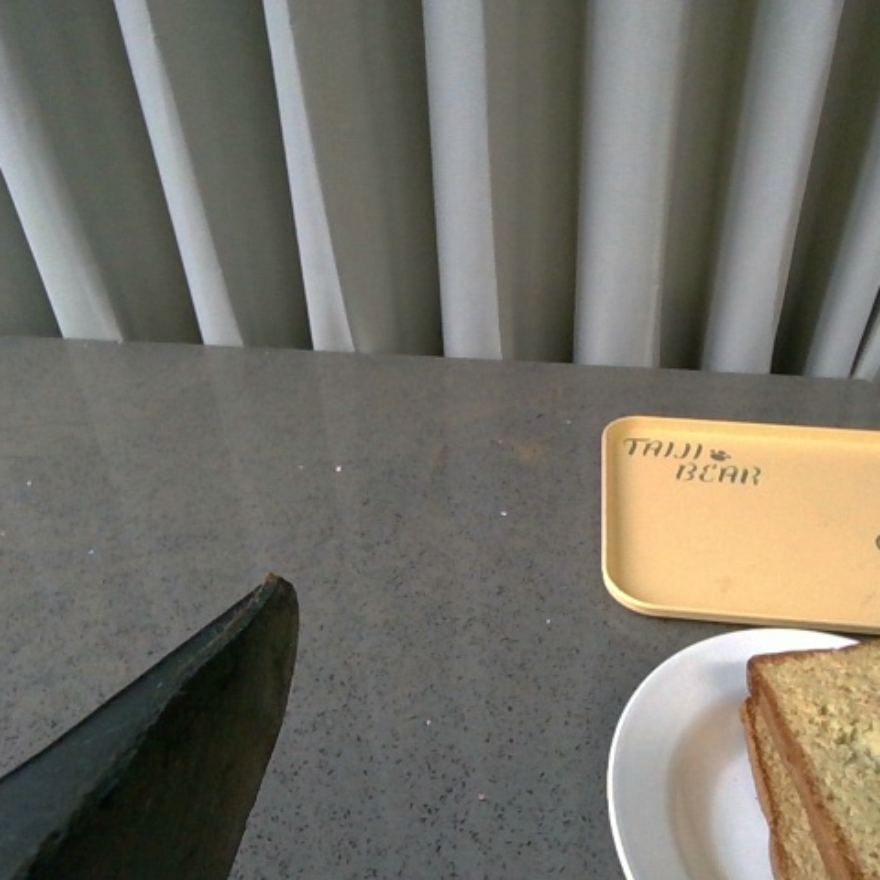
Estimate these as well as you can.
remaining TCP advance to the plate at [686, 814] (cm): 12.4
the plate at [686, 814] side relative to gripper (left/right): right
